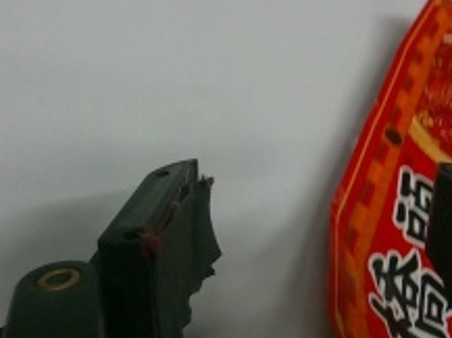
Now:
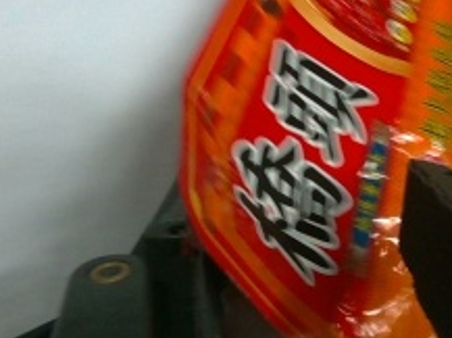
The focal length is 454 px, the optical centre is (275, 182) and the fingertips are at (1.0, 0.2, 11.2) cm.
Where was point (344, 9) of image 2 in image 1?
[450, 137]
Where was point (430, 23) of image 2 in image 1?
out of view
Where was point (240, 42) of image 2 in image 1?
[372, 170]
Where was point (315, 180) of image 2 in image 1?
[431, 284]
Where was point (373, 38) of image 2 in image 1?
out of view
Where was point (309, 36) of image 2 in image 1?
[423, 161]
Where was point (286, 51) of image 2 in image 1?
[406, 174]
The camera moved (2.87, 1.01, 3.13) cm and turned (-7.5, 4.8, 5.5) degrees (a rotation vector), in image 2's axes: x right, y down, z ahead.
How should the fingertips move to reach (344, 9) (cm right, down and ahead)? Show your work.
Match in image 1: (450, 137)
Lens distortion: small
Without the rotation = (450, 137) rotated by (7.5, -4.8, -5.5) degrees = (403, 63)
Shift in x = 403 - 344 = 59 px
Pixels from centre = 403 - 275 = 128 px
Depth = (focal length × move right - pixels from centre × move ahead) / shift = (454 × 2.87 - 128 × 3.13) / 59 = (1302.98 - 400.64) / 59 = 902.34 / 59 = 15.3 cm
Right of the camera = (x - centre x) × depth / focal length = (344 - 275) × 15.3 / 454 = 2.3 cm
Down from the camera = (y - centre y) × depth / focal length = (9 - 182) × 15.3 / 454 = -5.8 cm
Offset = (right, down, depth) - fingertips = (2.3, -5.8, 15.3) - (1.0, 0.2, 11.2) = (1.3, -6.0, 4.1) cm
Between the fingers? no
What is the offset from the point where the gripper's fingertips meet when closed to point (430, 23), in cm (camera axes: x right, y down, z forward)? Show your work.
Match in image 1: out of view, so can't triangulate
Depth by eye ≈ 16.3 cm
Right of the camera = (x - centre x) × depth / focal length = (430 - 275) × 16.3 / 454 = 5.6 cm
Down from the camera = (y - centre y) × depth / focal length = (23 - 182) × 16.3 / 454 = -5.7 cm
Offset = (right, down, depth) - fingertips = (5.6, -5.7, 16.3) - (1.0, 0.2, 11.2) = (4.6, -5.9, 5.1) cm
Between the fingers? no
